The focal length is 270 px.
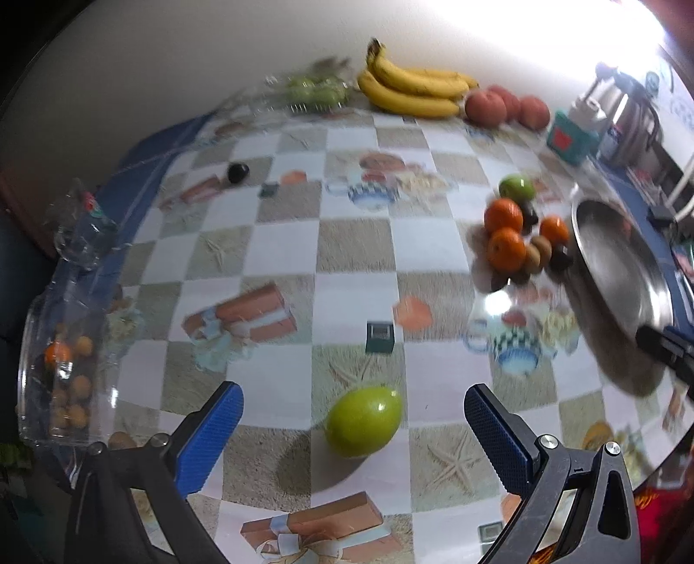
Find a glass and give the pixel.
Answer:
(80, 230)

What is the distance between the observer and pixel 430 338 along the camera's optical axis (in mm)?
190

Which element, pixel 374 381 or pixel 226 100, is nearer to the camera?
pixel 374 381

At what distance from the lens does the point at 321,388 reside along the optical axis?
0.563 ft

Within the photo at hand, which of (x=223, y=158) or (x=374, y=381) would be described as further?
(x=223, y=158)

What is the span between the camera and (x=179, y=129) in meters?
0.363

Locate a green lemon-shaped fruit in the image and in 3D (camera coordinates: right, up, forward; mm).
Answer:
(363, 421), at (6, -60, 130)

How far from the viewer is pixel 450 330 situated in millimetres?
192

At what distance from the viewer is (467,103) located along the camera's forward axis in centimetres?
33.3

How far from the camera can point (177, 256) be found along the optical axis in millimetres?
218

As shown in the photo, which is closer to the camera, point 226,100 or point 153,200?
point 153,200

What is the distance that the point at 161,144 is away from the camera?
338 millimetres

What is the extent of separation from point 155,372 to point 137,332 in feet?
0.157

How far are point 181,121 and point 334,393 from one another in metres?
0.624

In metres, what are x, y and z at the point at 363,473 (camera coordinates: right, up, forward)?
(0.008, -0.108, 0.147)

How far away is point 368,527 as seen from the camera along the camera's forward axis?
12.8 cm

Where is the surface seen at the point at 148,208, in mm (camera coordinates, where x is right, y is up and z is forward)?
(-261, 125, 253)

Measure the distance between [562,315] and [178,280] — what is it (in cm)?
36.7

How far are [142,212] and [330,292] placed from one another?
280 millimetres
